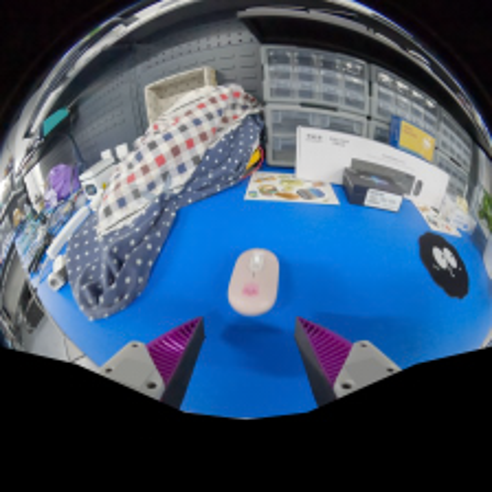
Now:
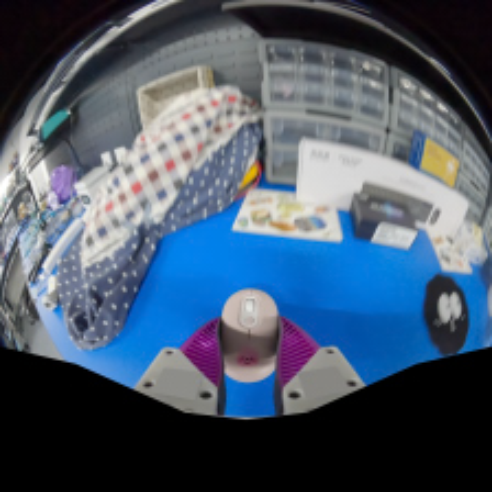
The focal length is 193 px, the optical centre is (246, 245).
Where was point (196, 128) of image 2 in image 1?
[210, 115]
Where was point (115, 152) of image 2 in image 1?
[115, 150]
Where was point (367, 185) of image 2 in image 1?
[355, 161]
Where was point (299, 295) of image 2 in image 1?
[312, 241]
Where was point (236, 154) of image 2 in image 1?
[243, 138]
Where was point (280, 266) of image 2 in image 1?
[291, 222]
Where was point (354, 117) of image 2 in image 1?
[340, 108]
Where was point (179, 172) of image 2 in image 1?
[197, 150]
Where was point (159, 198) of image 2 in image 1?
[179, 172]
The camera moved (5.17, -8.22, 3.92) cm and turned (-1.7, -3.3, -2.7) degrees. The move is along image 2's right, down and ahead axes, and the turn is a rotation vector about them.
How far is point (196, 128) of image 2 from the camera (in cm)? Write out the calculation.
In image 1: (210, 115)
Lens distortion: too large to triangulate
Depth: about 31.7 cm
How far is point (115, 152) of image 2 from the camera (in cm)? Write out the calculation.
In image 1: (115, 150)
Lens distortion: too large to triangulate
Depth: about 72.0 cm
